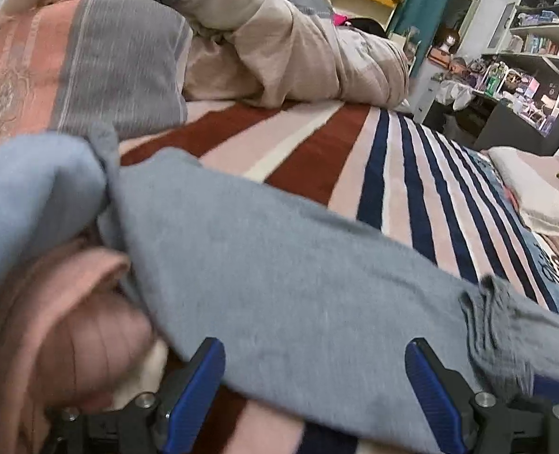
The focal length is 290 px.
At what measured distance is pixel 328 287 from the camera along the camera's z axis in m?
0.206

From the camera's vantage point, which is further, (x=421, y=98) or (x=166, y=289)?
(x=421, y=98)

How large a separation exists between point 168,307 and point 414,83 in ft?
9.517

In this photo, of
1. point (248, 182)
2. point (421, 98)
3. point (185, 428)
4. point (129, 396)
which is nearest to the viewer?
point (185, 428)

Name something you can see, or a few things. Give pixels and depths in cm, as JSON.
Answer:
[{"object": "striped blanket", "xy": [412, 173], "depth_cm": 49.4}, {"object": "rumpled beige duvet", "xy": [298, 42], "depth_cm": 47.7}]

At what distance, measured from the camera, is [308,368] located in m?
0.151

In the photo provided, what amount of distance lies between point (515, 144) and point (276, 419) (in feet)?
4.832

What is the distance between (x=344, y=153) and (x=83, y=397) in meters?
0.462

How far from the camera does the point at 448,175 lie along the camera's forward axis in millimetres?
581

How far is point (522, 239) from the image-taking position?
1.452 ft

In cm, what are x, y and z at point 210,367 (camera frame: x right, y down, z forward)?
(-2.6, 4.9, 9.2)

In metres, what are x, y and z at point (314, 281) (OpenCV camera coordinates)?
(0.026, 0.040, 0.209)

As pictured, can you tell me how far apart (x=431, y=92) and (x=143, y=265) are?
9.096 ft

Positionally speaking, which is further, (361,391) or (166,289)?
(166,289)

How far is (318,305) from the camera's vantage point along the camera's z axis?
19.1 cm

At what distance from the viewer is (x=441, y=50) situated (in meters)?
2.042

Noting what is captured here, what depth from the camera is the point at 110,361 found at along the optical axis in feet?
0.299

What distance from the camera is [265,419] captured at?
123mm
